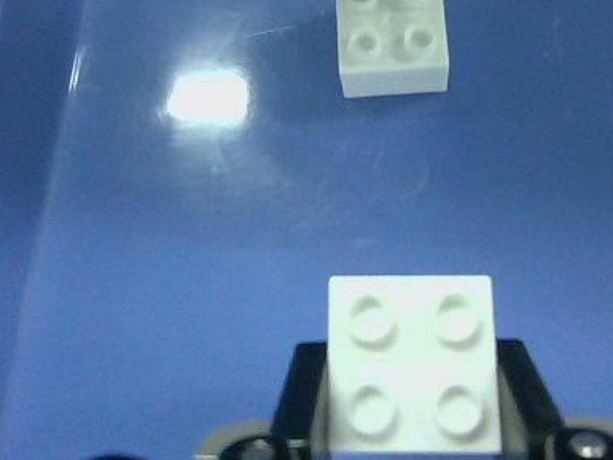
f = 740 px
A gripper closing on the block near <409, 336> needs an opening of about 3.2 centimeters.
